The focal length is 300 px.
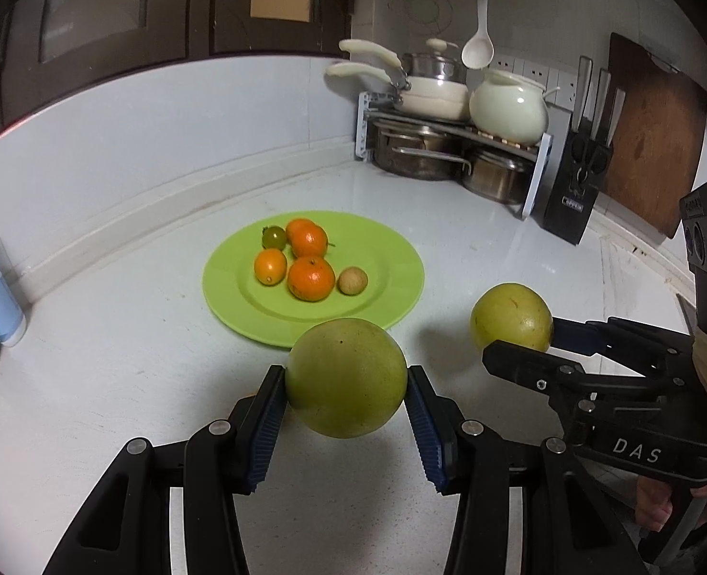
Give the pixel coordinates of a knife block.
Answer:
[574,197]

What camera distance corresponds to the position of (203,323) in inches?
9.54

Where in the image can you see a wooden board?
(650, 135)

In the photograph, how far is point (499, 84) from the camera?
36.8cm

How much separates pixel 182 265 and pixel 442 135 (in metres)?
0.508

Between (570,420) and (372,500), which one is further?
(372,500)

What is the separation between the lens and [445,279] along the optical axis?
1.030ft

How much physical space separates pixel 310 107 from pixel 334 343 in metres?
0.558

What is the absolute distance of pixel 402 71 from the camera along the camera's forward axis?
47.9cm

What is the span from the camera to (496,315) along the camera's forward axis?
0.464ft

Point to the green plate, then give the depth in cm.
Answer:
[387,278], 28.9 cm

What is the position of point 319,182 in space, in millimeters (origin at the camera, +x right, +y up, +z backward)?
(-63, 195, -522)

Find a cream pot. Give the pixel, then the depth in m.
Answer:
(509, 104), 0.375 m

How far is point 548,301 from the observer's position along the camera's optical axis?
0.974 feet

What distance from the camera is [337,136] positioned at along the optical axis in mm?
597

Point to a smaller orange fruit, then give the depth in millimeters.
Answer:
[270,267], 263 millimeters

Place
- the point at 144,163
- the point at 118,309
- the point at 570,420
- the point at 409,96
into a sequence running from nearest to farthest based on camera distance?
the point at 570,420 → the point at 118,309 → the point at 144,163 → the point at 409,96

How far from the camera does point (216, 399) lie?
0.186 meters

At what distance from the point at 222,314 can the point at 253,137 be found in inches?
14.65

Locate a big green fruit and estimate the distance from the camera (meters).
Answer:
[347, 377], 0.095 meters

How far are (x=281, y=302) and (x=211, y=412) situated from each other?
0.387 ft

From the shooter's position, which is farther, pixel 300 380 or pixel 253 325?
pixel 253 325

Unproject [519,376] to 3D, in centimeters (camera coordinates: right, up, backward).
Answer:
(7.9, -4.1, -11.9)
